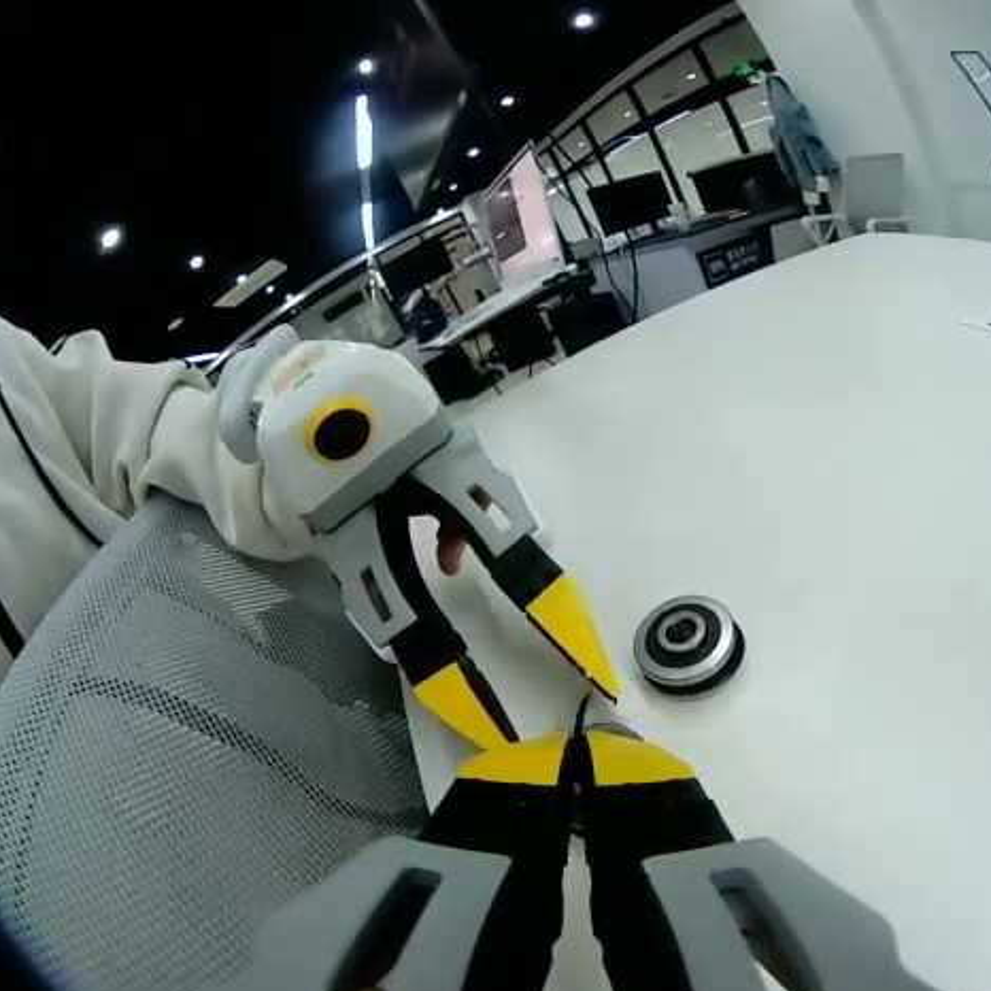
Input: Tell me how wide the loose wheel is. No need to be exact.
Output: 4 cm
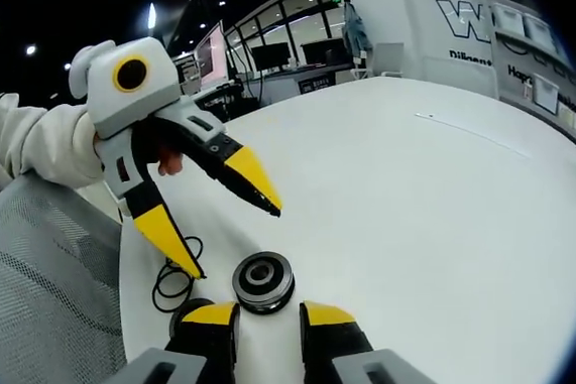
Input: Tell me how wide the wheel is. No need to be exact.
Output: 4 cm
